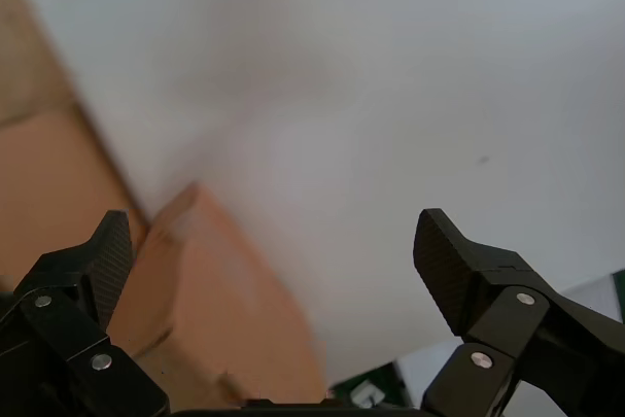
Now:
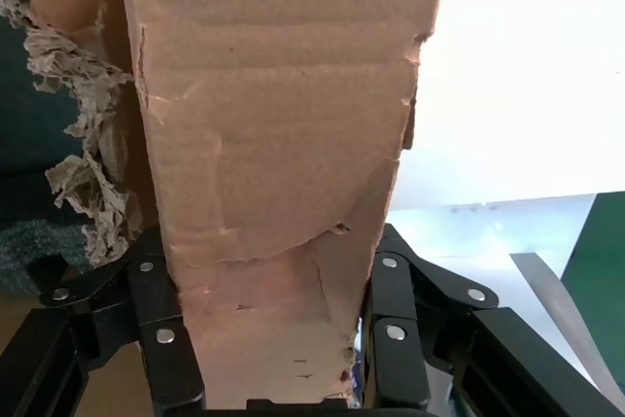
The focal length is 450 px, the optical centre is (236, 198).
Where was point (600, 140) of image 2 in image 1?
[541, 259]
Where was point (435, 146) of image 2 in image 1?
[410, 298]
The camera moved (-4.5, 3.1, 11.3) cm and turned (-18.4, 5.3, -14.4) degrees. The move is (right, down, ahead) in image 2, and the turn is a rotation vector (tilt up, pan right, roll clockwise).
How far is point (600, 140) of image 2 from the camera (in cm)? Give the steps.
Same point in image 1: (541, 259)
Lens distortion: small
Without the rotation = (541, 259) rotated by (18.4, -5.3, 14.4) degrees = (474, 180)
Disparity in x = 474 - 600 = -126 px
Pixels from centre = 474 - 236 = 238 px
Depth = (focal length × move right - pixels from centre × move ahead) / disparity = (450 × (-4.5) - 238 × 11.3) / (-126) = (-2025 - 2689.4) / (-126) = -4714.4 / (-126) = 37.4 cm
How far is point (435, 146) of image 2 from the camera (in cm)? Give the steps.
Same point in image 1: (410, 298)
Lens distortion: small
Without the rotation = (410, 298) rotated by (18.4, -5.3, 14.4) degrees = (348, 185)
Disparity in x = 348 - 435 = -87 px
Pixels from centre = 348 - 236 = 112 px
Depth = (focal length × move right - pixels from centre × move ahead) / disparity = (450 × (-4.5) - 112 × 11.3) / (-87) = (-2025 - 1265.6) / (-87) = -3290.6 / (-87) = 37.8 cm
